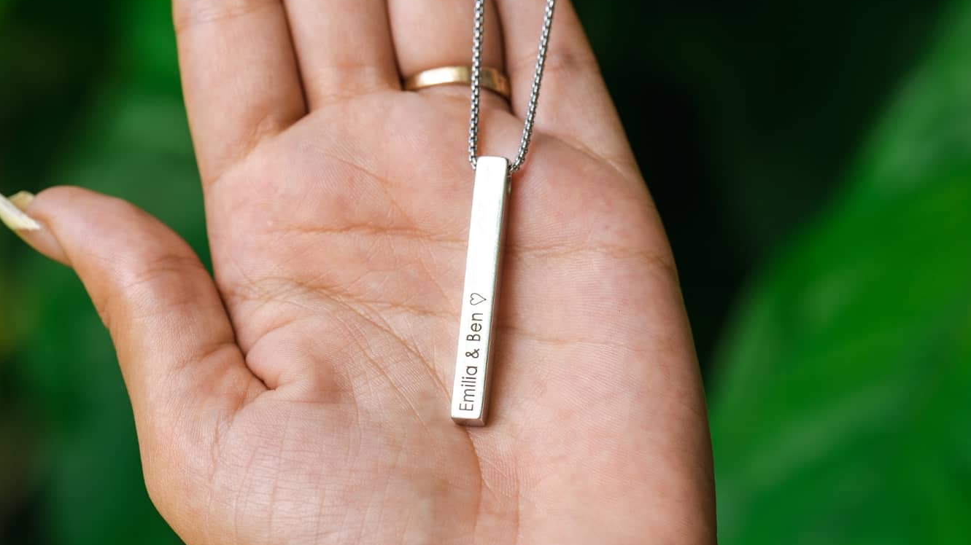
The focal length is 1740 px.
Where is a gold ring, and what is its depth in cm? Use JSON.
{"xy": [459, 76], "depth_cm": 31.1}
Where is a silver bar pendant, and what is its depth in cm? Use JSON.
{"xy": [480, 291], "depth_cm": 28.5}
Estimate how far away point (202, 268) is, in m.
0.292
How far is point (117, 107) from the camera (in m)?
0.449
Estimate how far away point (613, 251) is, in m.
0.289
